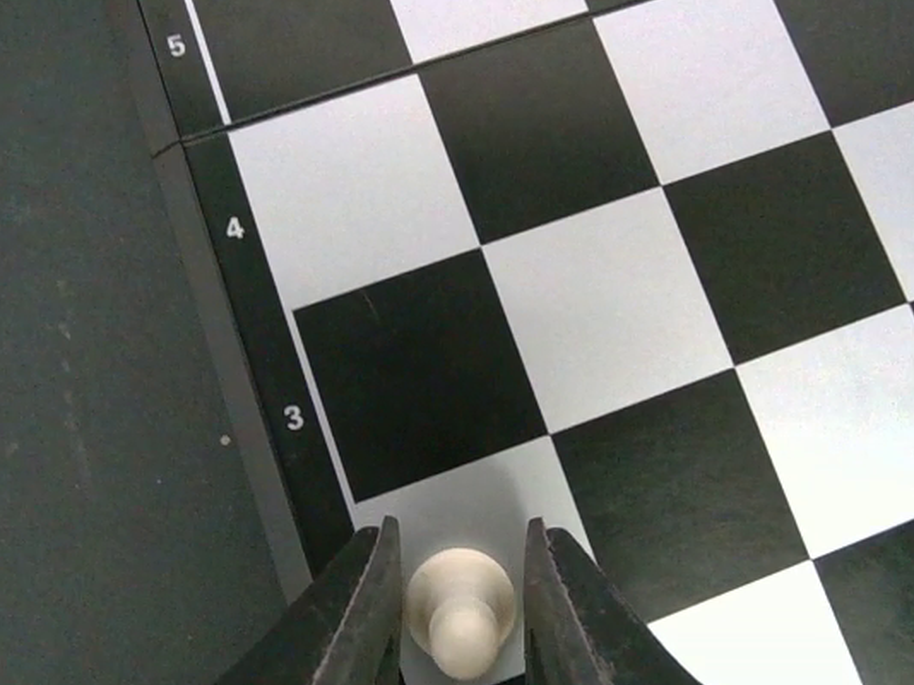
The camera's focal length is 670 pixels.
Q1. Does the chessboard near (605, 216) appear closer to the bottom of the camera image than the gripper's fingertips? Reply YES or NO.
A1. NO

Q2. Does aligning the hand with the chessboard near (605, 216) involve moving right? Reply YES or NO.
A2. YES

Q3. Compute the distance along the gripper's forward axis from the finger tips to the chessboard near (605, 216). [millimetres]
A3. roughly 34 mm

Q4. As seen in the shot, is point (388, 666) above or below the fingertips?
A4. below

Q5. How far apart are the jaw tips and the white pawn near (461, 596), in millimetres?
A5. roughly 8 mm

